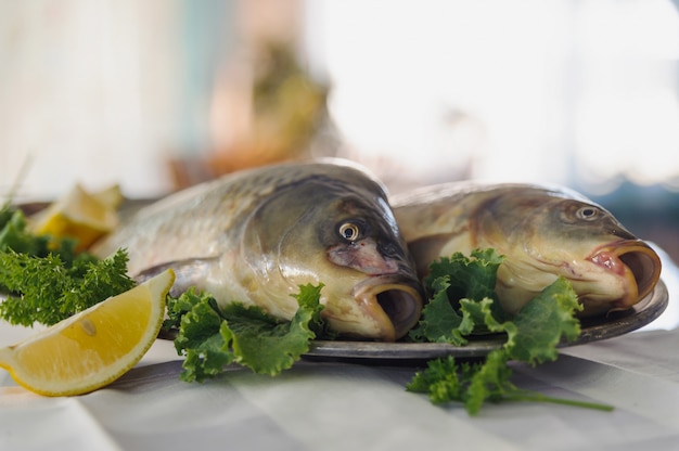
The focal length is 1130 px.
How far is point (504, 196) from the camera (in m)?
0.722
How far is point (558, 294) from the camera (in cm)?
61.9
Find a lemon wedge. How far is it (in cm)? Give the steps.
Pixel: (80, 216)
Opposite edges: (30, 229), (118, 205)
Span in the image = √((118 − 30)² + (229 − 205)²) = 91 px
True span ≈ 8.1 cm
Depth = focal length × true span ÷ span in the image = 1130 × 8.1 ÷ 91 = 100.6 cm
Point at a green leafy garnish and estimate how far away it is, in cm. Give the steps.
Pixel: (484, 317)
Opposite edges: (412, 338), (579, 327)
Span in the image = √((579 − 412)² + (338 − 327)²) = 167 px
True span ≈ 9.1 cm
Depth = focal length × true span ÷ span in the image = 1130 × 9.1 ÷ 167 = 61.6 cm
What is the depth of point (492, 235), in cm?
70.7
